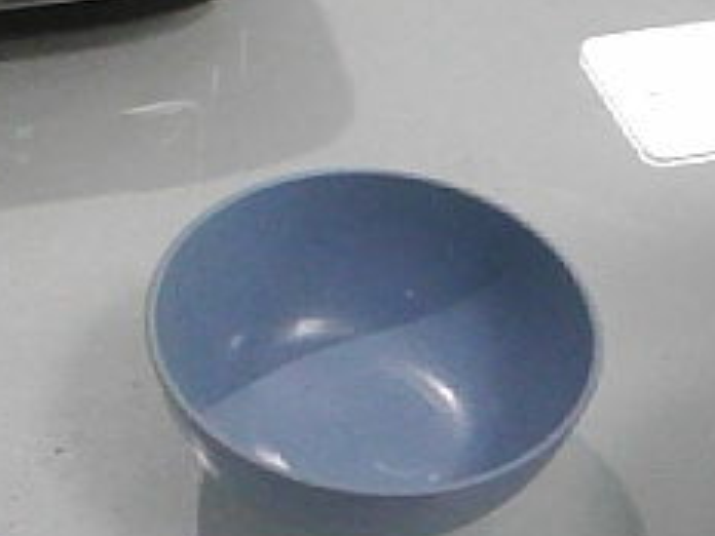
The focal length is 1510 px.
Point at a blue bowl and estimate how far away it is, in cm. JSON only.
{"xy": [374, 349], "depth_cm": 50.7}
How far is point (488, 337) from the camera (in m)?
0.493
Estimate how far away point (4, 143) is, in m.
0.586
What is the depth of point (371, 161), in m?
0.586
